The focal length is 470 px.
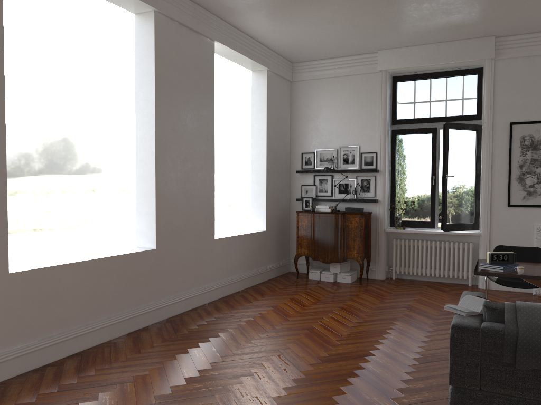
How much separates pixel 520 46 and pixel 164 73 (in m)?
5.43

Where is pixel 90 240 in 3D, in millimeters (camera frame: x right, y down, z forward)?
(-6963, 1087, 18131)

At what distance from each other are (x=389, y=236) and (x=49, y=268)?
6.05m

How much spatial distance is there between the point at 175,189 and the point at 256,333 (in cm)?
204

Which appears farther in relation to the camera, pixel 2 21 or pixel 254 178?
pixel 254 178

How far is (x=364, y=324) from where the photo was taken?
5.52m

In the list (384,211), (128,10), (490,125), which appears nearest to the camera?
(128,10)

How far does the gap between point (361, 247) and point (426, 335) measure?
2816mm

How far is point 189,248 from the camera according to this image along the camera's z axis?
20.1ft

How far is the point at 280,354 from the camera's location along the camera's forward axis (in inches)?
177

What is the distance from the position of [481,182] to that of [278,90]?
3793 millimetres

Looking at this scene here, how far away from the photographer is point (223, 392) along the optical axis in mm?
3643

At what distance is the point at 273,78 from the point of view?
8.27 meters

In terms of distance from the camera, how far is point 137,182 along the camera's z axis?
5.62 metres

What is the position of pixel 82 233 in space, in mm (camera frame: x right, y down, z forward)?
(-8395, 948, 20938)

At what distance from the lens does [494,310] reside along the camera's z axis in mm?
3331

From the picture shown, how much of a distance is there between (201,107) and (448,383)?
445 cm

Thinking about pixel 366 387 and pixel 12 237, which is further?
pixel 12 237

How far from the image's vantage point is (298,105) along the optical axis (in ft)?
29.1

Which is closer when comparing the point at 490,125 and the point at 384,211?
the point at 490,125

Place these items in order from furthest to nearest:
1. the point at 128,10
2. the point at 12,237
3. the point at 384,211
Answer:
1. the point at 12,237
2. the point at 384,211
3. the point at 128,10

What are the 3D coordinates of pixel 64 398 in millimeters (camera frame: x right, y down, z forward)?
(-1551, 1402, 3529)

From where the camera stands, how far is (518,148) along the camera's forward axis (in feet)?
23.9
